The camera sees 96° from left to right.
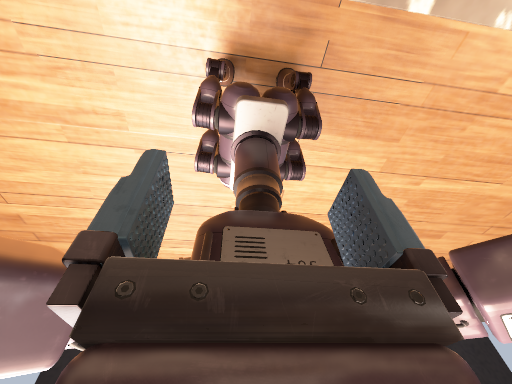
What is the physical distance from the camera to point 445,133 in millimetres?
1570

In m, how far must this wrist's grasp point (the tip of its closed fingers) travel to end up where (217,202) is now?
1.852

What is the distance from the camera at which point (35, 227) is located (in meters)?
2.095

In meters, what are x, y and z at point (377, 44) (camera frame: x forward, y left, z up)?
(1.196, -0.626, 0.760)

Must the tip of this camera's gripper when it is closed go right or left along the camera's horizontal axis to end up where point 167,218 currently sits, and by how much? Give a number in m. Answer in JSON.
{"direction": "left", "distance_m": 0.048}

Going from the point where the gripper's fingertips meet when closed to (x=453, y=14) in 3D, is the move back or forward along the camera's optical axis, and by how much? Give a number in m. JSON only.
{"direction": "forward", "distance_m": 0.171}

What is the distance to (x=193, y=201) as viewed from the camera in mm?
1935

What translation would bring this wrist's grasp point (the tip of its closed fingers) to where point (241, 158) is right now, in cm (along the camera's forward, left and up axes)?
(65.3, 5.0, 11.0)

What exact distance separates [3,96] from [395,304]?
6.578ft

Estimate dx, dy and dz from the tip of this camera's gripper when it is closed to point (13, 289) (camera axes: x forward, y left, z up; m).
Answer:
(0.071, 0.212, -0.088)

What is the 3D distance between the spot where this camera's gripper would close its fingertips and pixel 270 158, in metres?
0.653

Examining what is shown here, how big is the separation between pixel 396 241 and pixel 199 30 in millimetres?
1356

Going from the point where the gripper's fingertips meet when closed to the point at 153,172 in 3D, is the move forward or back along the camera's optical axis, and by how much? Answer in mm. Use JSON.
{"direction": "back", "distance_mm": 32}

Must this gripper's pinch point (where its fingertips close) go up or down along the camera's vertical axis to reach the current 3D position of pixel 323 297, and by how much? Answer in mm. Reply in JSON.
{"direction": "down", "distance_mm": 32}

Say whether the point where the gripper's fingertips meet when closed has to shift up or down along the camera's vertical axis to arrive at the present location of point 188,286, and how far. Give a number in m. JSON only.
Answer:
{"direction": "down", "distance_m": 0.027}

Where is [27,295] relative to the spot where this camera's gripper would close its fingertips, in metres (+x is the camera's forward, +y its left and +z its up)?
(0.079, 0.208, -0.097)

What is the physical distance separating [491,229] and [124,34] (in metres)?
3.460

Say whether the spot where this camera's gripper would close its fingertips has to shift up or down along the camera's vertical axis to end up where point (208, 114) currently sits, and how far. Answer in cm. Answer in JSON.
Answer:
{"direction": "up", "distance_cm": 28.4}

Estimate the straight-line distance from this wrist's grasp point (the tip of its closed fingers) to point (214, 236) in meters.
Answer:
0.330

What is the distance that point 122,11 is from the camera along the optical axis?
1.071 meters
